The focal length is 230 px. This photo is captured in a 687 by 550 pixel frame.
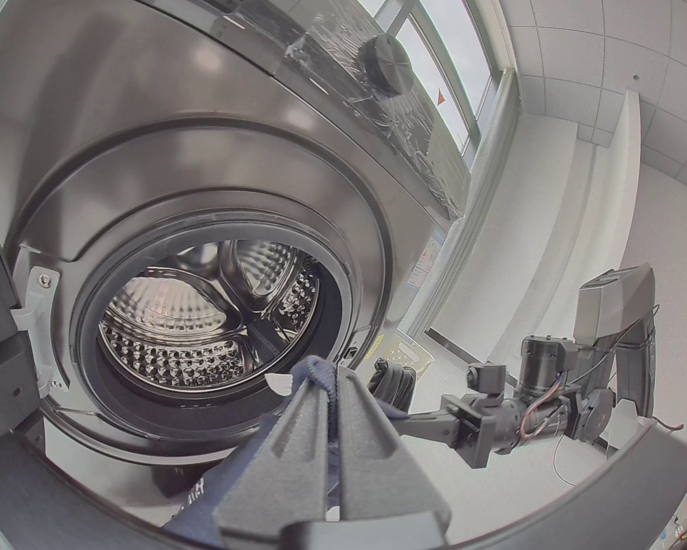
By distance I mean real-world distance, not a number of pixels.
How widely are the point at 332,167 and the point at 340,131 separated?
3.3 centimetres

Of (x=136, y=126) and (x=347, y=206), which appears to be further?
(x=347, y=206)

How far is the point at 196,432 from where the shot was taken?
0.811 feet

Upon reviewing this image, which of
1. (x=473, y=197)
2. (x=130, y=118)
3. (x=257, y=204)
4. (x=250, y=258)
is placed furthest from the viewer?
(x=473, y=197)

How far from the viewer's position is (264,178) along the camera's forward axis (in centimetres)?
16.5

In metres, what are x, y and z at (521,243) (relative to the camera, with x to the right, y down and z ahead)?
(1.760, -0.264, 1.952)

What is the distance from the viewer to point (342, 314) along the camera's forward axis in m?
0.308

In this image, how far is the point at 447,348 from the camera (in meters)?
2.301

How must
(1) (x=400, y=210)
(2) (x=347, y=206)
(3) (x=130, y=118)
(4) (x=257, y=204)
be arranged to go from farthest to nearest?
(1) (x=400, y=210), (2) (x=347, y=206), (4) (x=257, y=204), (3) (x=130, y=118)

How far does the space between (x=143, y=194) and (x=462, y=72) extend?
223.2cm

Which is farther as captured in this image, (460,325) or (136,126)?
(460,325)

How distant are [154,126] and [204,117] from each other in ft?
0.107

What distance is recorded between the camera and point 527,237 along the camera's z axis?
75.65 inches

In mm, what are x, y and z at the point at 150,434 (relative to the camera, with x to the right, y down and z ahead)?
(-226, 202, 195)

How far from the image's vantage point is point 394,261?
0.322 metres

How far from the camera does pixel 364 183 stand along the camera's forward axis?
0.222 meters

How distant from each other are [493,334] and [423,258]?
2.252 metres

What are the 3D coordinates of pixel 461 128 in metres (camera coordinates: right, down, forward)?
(1.038, -1.227, 1.635)

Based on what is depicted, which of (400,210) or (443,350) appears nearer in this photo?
(400,210)

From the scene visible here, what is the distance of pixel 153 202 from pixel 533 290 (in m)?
2.779

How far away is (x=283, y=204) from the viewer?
0.615 ft

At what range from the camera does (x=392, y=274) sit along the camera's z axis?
0.335 m

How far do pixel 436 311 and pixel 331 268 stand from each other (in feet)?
7.542
